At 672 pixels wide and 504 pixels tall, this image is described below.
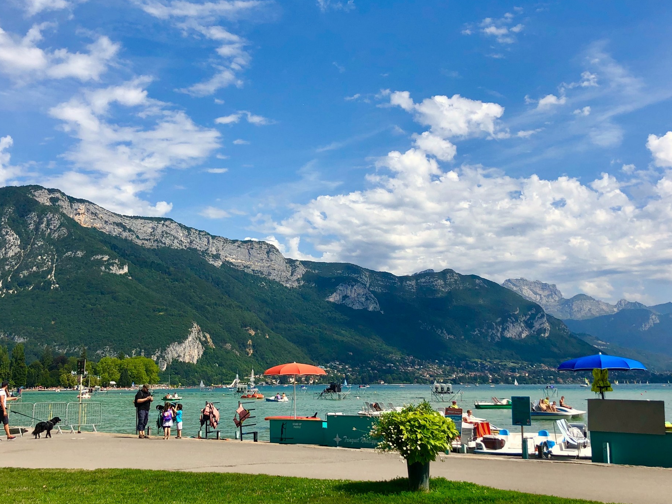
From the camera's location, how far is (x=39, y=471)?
1315cm

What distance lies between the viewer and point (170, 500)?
9.88m

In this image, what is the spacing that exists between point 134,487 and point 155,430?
24.4 meters

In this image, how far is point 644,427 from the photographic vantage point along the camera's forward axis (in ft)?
50.0

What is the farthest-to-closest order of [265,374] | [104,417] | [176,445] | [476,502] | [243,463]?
1. [104,417]
2. [265,374]
3. [176,445]
4. [243,463]
5. [476,502]

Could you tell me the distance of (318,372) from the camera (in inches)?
1025

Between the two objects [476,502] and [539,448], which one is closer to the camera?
[476,502]

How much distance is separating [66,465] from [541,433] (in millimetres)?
18175

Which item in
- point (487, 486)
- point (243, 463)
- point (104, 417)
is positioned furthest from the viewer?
point (104, 417)

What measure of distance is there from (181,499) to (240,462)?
202 inches

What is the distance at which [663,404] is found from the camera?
15.1 m

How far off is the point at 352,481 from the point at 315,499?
60.8 inches

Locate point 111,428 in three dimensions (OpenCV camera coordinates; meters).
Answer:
(-17.08, 13.48, 46.99)

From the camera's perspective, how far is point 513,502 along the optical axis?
30.4 feet

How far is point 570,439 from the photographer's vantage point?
22389mm

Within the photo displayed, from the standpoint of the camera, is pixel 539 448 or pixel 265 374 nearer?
pixel 539 448

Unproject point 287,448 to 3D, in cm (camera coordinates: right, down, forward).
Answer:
(-142, 575, 1827)

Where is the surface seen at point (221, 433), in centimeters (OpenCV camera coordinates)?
(-716, 1132, 3870)

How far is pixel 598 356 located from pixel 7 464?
17227 millimetres

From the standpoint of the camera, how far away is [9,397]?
908 inches

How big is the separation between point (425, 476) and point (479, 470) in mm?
3745

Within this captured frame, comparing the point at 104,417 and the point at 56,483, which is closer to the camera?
the point at 56,483

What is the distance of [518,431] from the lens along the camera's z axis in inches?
1553
